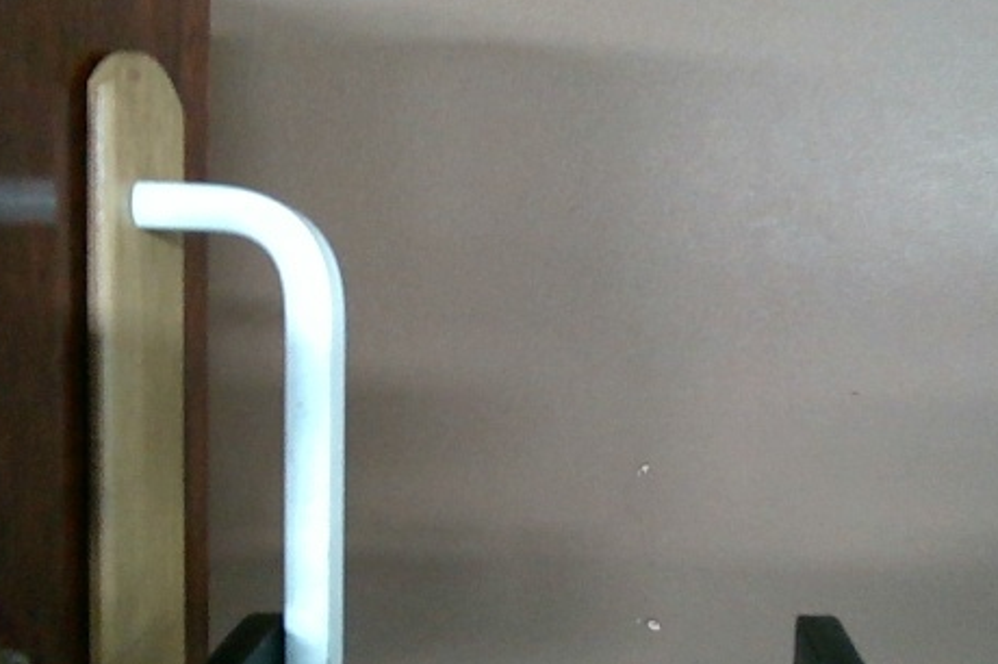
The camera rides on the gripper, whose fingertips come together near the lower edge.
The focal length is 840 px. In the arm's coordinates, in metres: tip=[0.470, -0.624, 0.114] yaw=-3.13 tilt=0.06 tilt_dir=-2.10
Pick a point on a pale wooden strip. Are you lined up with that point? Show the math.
Pale wooden strip: at (133, 400)
Going straight down, the gripper lands at: (558, 512)
Gap right in the image ≈ -0.065 m
Gap up in the image ≈ 0.055 m
Image right, in the arm's axes = (cos(yaw), sin(yaw)) = (cos(-3.13), sin(-3.13)) = (-1.000, -0.012)
Image up, in the arm's axes = (-sin(yaw), cos(yaw)) = (0.012, -1.000)
Move = gap right · image right + gap up · image up = -0.065 · (-1.000, -0.012) + 0.055 · (0.012, -1.000) = (0.066, -0.054) m
Goal = tip + move = (0.470, -0.624) + (0.066, -0.054) = (0.536, -0.678) m
Distance to move = √(0.066² + (-0.054)²) = 0.085 m
Lined up (within 0.02 m)? 0.085 ≥ 0.02, so no
